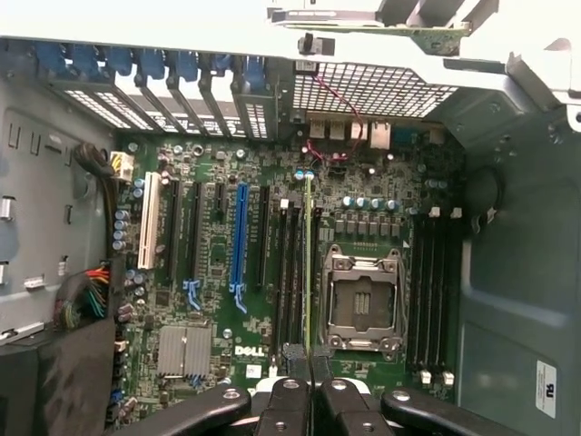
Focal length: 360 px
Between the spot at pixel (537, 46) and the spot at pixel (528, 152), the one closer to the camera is the spot at pixel (537, 46).
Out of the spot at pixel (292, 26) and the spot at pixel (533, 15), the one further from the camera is the spot at pixel (292, 26).
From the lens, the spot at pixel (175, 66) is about 9 inches away.
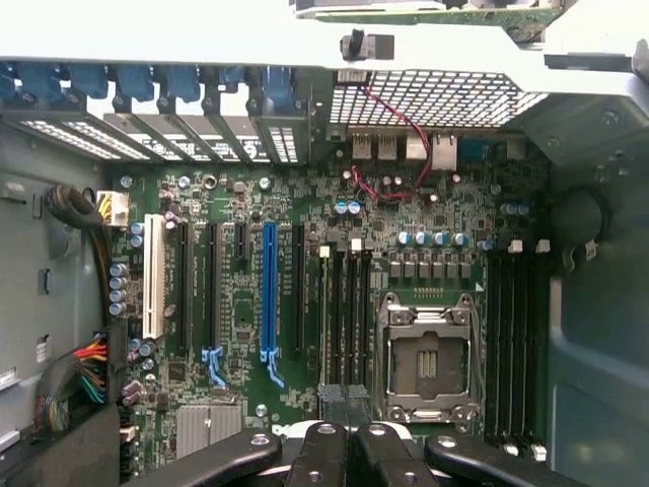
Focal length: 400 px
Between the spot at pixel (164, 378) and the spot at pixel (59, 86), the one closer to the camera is the spot at pixel (59, 86).
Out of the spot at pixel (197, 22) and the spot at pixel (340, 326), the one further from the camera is the spot at pixel (340, 326).
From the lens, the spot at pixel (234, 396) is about 11 inches away.
